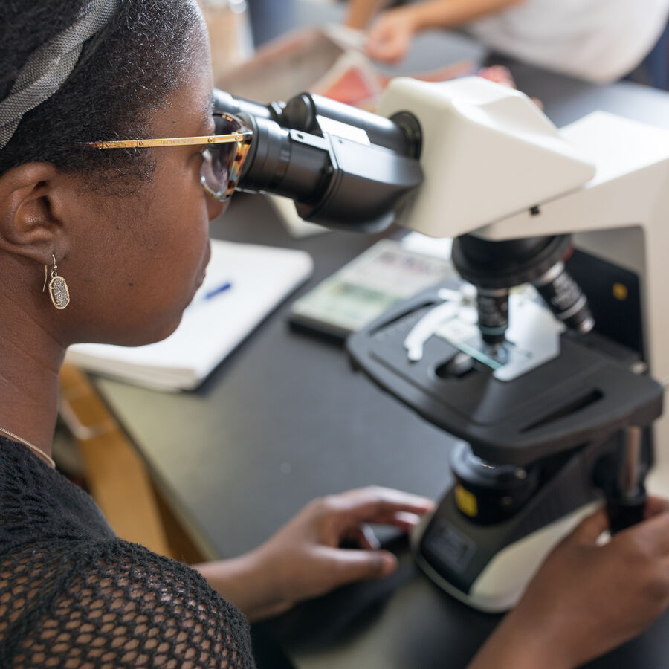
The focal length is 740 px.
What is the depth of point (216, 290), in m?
1.307
